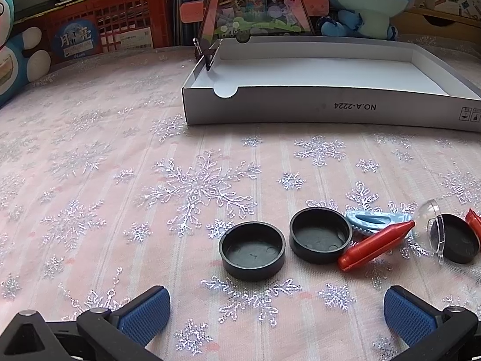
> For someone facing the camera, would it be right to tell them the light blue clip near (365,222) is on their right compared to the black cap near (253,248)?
No
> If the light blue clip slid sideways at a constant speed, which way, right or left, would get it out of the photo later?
Left
